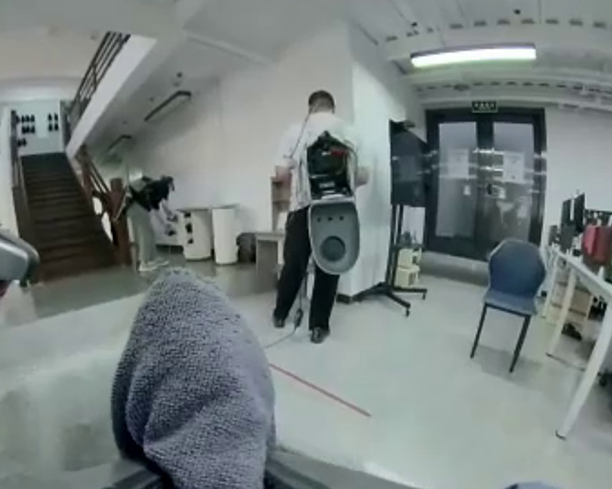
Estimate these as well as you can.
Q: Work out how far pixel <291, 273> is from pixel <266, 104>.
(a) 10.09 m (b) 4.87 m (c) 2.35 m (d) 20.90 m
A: c
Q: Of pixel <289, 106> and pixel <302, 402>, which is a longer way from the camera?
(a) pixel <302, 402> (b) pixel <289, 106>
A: b
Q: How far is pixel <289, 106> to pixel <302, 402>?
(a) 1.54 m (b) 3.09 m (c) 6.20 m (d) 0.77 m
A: b
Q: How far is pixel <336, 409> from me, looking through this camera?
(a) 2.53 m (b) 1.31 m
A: b
